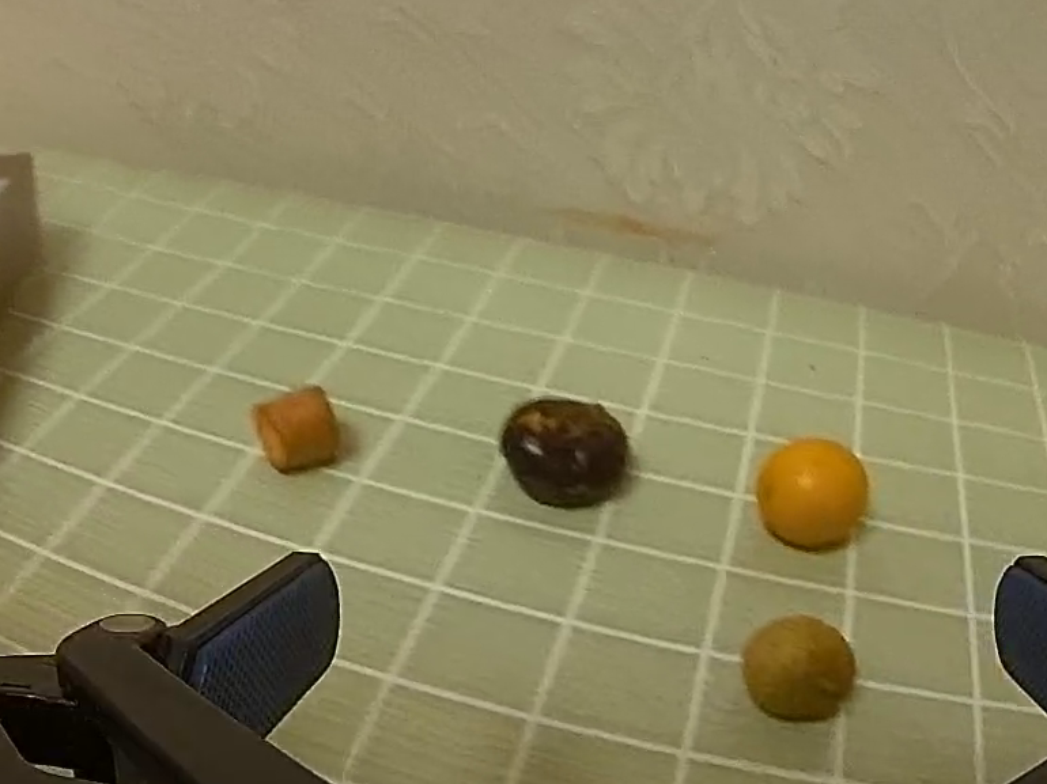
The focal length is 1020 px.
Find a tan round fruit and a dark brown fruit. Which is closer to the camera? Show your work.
Tan round fruit: at (800, 669), depth: about 23.7 cm
Dark brown fruit: at (564, 451), depth: about 30.0 cm
Depths: 23.7 < 30.0
Answer: tan round fruit
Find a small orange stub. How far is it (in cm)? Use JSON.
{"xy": [299, 428], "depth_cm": 29.5}
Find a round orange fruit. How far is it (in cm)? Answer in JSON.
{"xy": [813, 492], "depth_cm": 29.3}
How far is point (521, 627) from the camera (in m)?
0.26
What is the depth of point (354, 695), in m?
0.23
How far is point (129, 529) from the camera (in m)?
0.27
